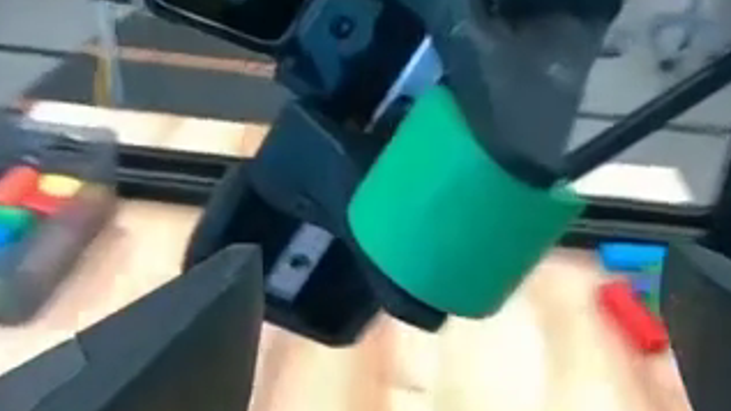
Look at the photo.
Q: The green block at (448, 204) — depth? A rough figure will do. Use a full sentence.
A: Seen from the camera, the green block at (448, 204) lies at a depth of 5 inches.
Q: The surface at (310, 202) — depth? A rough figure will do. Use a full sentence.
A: Seen from the camera, the surface at (310, 202) lies at a depth of 8 inches.
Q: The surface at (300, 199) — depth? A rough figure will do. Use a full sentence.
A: Seen from the camera, the surface at (300, 199) lies at a depth of 8 inches.
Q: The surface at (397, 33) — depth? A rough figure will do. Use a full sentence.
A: Seen from the camera, the surface at (397, 33) lies at a depth of 8 inches.
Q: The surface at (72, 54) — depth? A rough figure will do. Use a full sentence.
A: Seen from the camera, the surface at (72, 54) lies at a depth of 123 inches.
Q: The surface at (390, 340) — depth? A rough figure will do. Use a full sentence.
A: Seen from the camera, the surface at (390, 340) lies at a depth of 24 inches.
